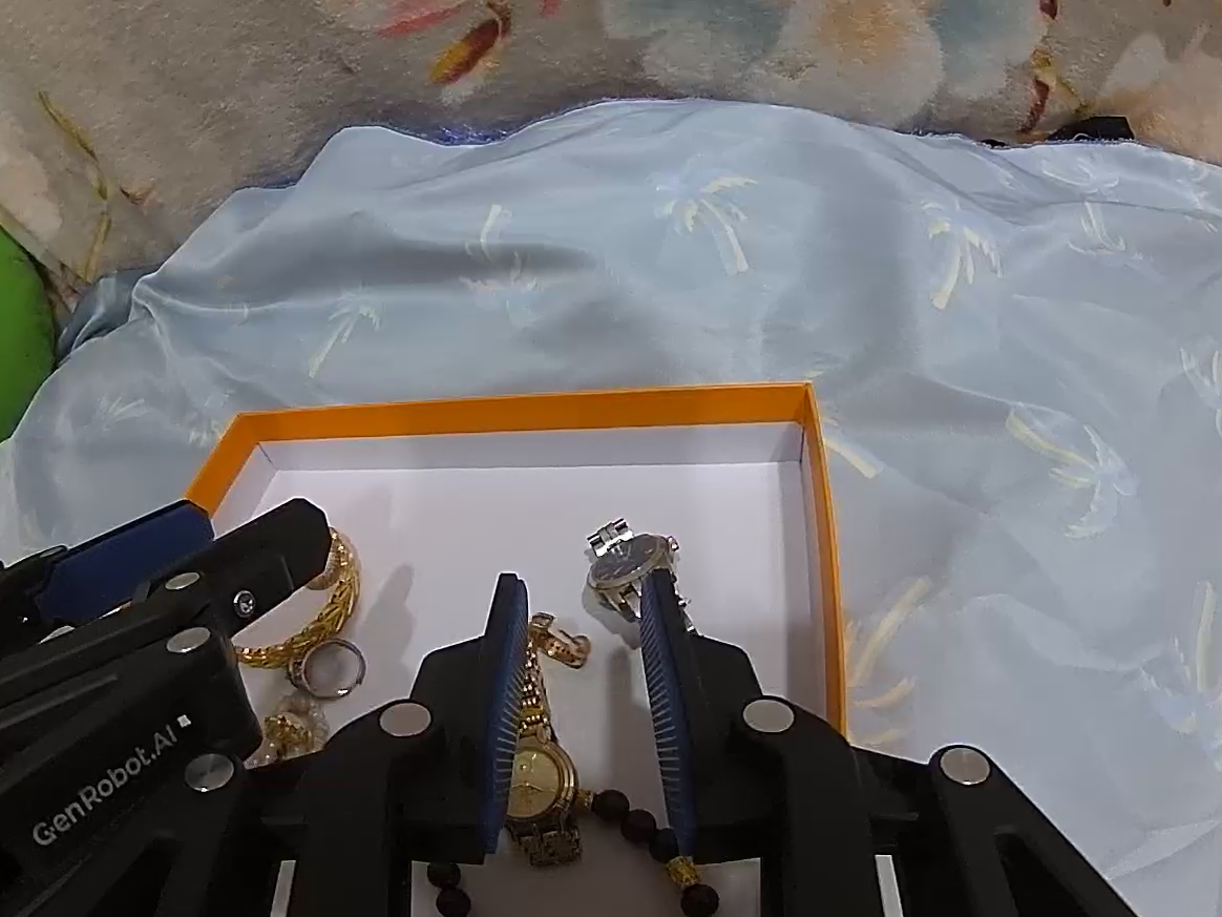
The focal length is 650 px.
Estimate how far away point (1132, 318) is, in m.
0.172
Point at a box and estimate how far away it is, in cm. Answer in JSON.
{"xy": [447, 494], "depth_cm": 21.5}
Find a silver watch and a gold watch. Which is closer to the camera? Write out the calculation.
Silver watch: at (622, 556), depth ≈ 17.4 cm
Gold watch: at (546, 778), depth ≈ 13.0 cm
Depths: 13.0 < 17.4
Closer: gold watch
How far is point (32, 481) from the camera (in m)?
0.270
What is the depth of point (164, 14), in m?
0.248
